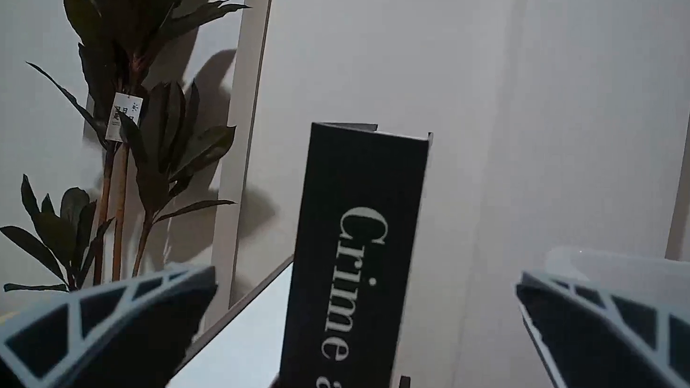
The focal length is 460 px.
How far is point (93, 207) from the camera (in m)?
1.248
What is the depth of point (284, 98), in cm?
150.3
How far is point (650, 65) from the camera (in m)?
1.189
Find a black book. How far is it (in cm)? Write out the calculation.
Location: (363, 179)
Edges: (280, 366), (390, 382)
Apparent size = √((390 − 280)² + (382 − 366)²) = 111 px
True size ≈ 3.9 cm
Distance from the camera = focal length × true size / apparent size = 460 × 3.9 / 111 = 16.2 cm
